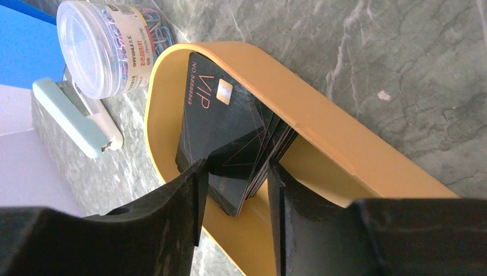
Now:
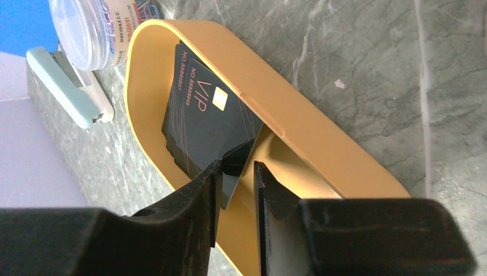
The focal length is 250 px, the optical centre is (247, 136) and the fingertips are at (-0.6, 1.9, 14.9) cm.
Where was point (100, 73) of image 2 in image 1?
[108, 100]
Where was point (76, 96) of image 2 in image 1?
[83, 125]
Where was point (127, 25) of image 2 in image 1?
[139, 48]
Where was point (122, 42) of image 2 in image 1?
[135, 66]
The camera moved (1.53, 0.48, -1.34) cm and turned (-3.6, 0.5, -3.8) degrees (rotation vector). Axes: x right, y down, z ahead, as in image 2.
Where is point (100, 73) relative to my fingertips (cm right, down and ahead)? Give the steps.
Same point in image 1: (108, 100)
Lens distortion: small
With the camera's turn undone = (108, 100) rotated by (3.6, -0.5, 3.8) degrees = (107, 74)
Disparity in x = 107 - 100 = 7 px, too small to triangulate
Depth ≈ 29.1 cm
Right of the camera ≈ -17.3 cm
Down from the camera ≈ -7.5 cm
From the fingertips = (right, down, depth) - fingertips = (-17.3, -7.5, 29.1) - (-0.6, 1.9, 14.9) = (-16.7, -9.4, 14.2) cm
If I closed now, would that point be between the fingertips? no
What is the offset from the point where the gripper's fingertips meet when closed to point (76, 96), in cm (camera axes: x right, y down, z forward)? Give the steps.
Same point in image 1: (83, 125)
Lens distortion: small
With the camera's turn undone = (83, 125) rotated by (3.6, -0.5, 3.8) degrees = (80, 98)
Disparity in x = 80 - 76 = 4 px, too small to triangulate
Depth ≈ 28.0 cm
Right of the camera ≈ -19.5 cm
Down from the camera ≈ -4.5 cm
From the fingertips = (right, down, depth) - fingertips = (-19.5, -4.5, 28.0) - (-0.6, 1.9, 14.9) = (-18.9, -6.4, 13.1) cm
If I closed now, would that point be between the fingertips? no
